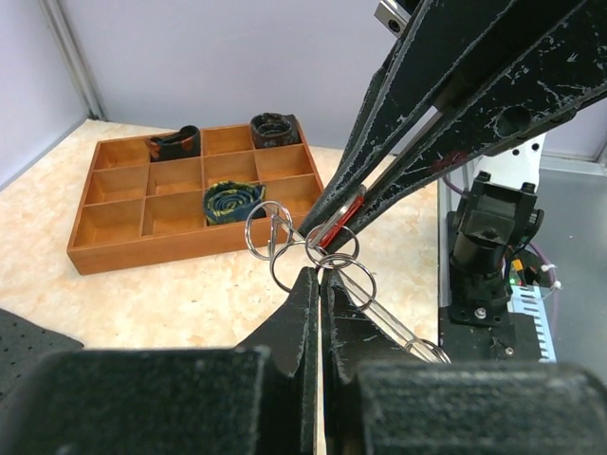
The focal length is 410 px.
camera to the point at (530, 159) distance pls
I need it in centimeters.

41.3 cm

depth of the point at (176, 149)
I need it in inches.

25.9 in

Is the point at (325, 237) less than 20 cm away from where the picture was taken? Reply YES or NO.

YES

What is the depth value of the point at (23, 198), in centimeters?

67.4 cm

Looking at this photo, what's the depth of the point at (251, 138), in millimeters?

696 mm

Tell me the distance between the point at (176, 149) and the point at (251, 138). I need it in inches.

4.8 in

